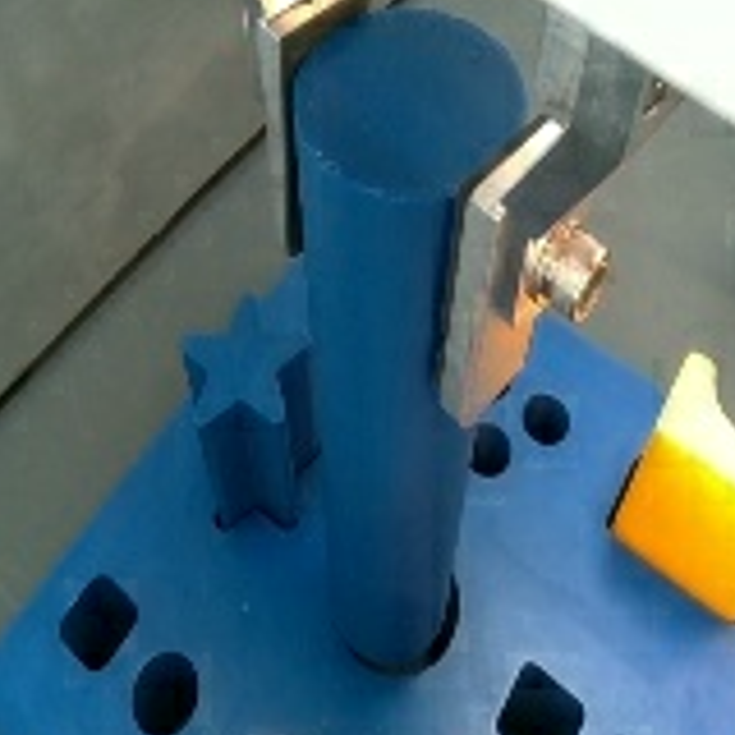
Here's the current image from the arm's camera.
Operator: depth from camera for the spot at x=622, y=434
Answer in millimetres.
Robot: 283 millimetres
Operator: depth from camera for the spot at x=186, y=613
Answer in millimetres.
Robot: 248 millimetres
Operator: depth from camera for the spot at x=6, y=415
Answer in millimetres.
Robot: 348 millimetres
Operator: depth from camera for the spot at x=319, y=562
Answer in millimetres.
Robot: 258 millimetres
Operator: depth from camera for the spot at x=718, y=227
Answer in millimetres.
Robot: 407 millimetres
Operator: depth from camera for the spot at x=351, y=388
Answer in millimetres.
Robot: 155 millimetres
